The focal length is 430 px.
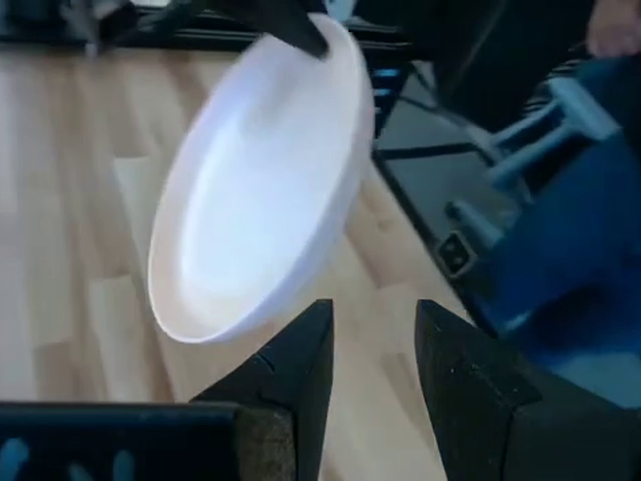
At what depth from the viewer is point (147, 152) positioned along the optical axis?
1.605ft

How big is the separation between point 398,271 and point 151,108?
13.94 inches

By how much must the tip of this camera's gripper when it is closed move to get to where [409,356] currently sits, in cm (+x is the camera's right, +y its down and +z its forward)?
(7.4, 9.6, 32.0)

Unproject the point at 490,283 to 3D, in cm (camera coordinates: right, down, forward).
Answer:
(19.3, 4.9, 48.0)

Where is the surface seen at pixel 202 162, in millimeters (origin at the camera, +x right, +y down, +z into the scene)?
(-81, -54, 301)

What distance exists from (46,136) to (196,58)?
0.804 ft

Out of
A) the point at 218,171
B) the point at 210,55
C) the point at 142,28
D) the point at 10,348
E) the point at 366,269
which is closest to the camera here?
the point at 218,171

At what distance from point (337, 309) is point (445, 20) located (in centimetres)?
60.8

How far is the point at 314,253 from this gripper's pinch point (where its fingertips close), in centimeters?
7.5

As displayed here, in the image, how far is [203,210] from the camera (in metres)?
0.289

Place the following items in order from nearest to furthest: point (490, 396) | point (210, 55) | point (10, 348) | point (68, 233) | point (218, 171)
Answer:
point (490, 396) < point (218, 171) < point (10, 348) < point (68, 233) < point (210, 55)

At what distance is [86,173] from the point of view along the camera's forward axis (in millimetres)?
448

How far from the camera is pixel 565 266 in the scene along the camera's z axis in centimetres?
80.9

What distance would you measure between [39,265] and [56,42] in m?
0.321

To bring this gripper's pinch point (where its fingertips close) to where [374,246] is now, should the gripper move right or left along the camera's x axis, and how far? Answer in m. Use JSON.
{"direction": "right", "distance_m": 0.048}

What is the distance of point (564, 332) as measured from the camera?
2.876 feet

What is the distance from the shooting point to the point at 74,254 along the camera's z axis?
393 mm

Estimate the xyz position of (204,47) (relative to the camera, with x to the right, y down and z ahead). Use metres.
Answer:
(-0.167, -0.280, 0.635)

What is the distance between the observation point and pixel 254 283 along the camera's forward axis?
0.220m

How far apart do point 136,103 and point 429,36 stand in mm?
541

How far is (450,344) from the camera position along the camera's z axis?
0.259ft

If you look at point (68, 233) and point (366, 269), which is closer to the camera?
point (68, 233)

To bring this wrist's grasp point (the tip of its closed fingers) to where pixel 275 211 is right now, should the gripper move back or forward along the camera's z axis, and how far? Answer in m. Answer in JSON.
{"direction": "forward", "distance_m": 0.129}

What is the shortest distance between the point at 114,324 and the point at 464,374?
35.5 cm

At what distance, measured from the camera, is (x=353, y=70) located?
202 mm

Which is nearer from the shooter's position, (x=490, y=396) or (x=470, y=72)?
(x=490, y=396)

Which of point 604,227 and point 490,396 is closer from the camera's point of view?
point 490,396
